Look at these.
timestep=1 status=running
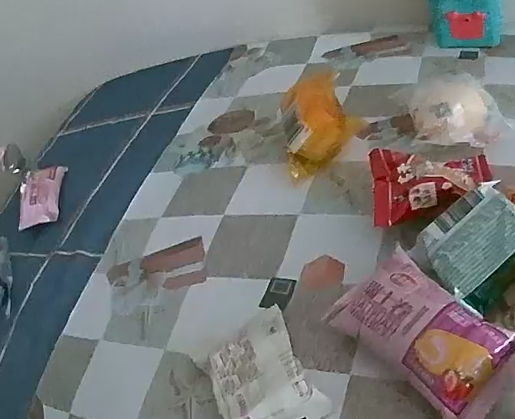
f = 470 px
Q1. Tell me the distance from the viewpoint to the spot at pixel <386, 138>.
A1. 15.6 inches

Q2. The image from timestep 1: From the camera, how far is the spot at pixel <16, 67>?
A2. 31.9 inches

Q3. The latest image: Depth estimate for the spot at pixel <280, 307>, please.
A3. 12.0 inches

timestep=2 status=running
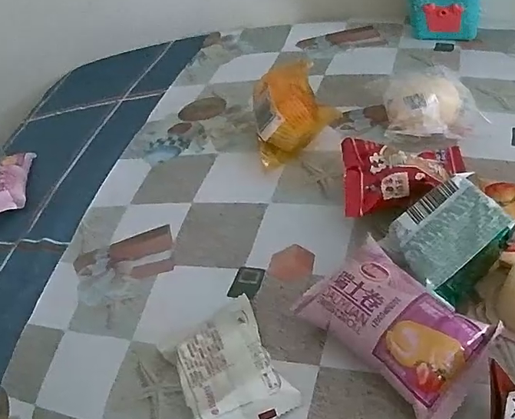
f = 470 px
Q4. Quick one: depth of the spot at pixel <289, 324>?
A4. 11.0 inches

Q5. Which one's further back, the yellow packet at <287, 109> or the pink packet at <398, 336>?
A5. the yellow packet

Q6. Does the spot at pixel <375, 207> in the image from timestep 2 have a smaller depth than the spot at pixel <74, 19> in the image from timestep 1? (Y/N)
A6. Y

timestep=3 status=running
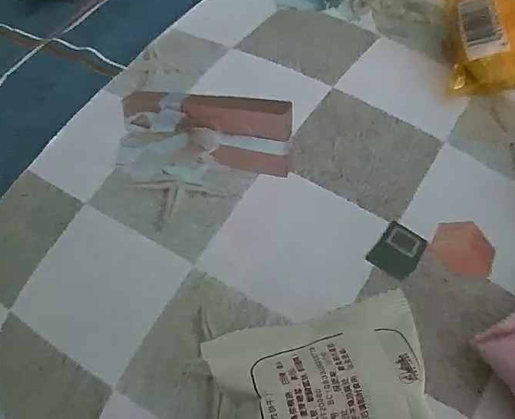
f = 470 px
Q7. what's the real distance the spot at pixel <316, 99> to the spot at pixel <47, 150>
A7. 5.8 inches

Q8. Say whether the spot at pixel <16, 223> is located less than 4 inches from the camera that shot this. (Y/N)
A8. N

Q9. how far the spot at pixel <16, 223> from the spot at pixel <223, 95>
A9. 5.0 inches

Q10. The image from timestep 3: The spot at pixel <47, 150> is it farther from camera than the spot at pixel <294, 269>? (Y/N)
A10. Y

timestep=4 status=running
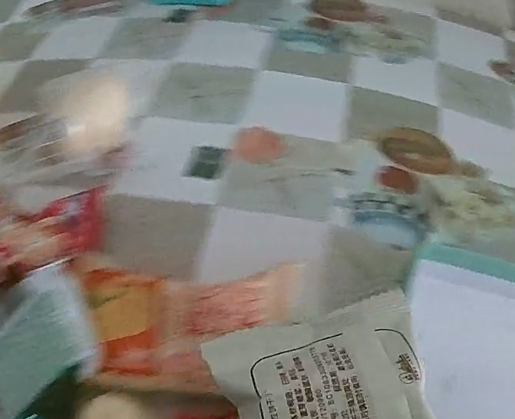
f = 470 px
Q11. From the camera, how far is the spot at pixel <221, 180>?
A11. 11.3 inches

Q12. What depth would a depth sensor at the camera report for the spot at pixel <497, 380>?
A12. 8.5 inches

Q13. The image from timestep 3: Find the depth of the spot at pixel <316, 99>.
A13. 9.9 inches

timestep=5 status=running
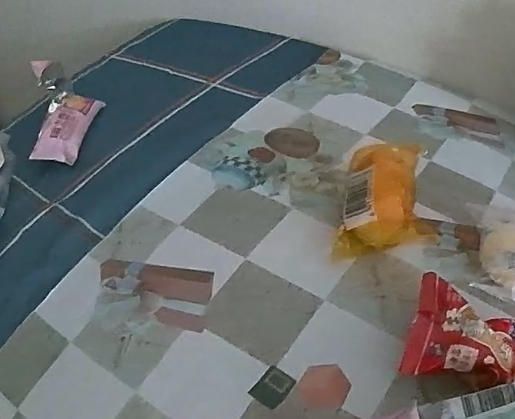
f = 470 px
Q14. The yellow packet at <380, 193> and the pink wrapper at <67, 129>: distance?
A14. 12.5 inches

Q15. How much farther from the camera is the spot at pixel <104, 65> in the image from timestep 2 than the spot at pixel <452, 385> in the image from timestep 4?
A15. 19.1 inches

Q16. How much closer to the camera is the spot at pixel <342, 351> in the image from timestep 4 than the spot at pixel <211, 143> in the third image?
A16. 4.4 inches

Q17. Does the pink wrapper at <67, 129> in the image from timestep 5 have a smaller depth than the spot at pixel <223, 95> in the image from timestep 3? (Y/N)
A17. N

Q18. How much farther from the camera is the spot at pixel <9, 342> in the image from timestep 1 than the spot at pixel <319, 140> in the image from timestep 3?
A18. 6.3 inches

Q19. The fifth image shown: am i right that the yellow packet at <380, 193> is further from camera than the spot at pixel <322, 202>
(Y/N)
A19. N

